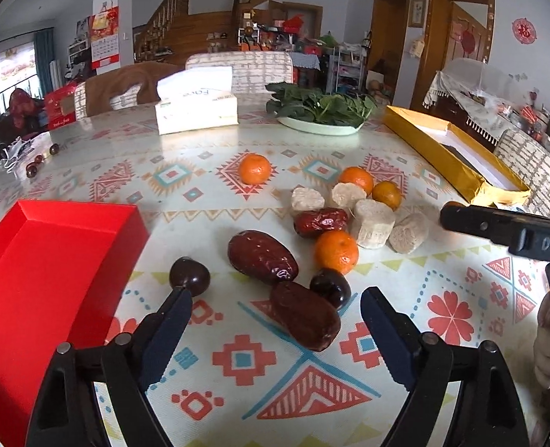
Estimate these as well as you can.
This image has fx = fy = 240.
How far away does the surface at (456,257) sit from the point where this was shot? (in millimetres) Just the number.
184

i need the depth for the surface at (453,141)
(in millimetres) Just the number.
458

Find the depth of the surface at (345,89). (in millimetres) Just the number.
3315

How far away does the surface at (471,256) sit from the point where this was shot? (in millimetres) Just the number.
185

